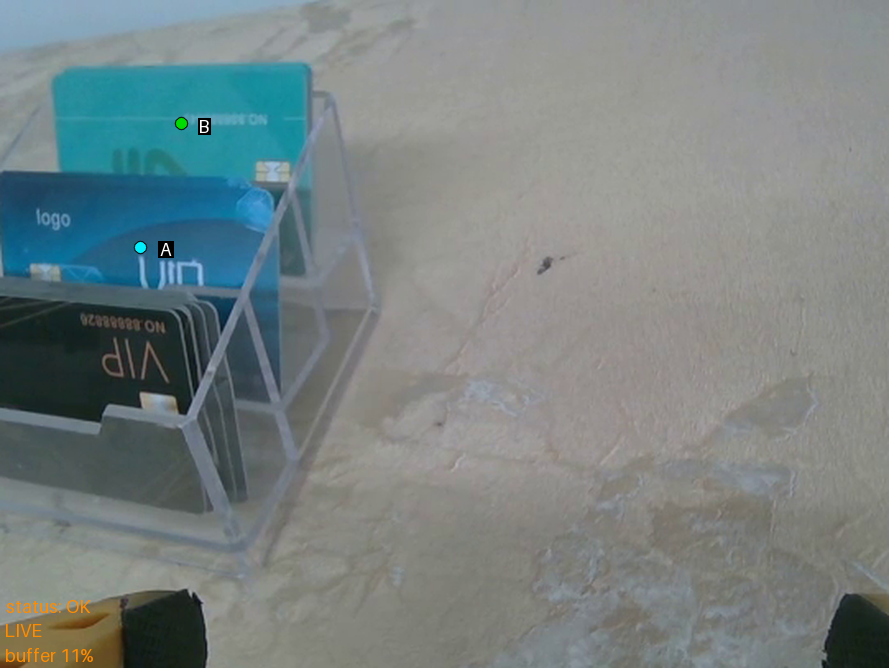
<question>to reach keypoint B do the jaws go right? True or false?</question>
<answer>false</answer>
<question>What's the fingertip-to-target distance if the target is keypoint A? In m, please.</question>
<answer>0.147</answer>
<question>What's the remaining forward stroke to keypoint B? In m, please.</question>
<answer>0.127</answer>
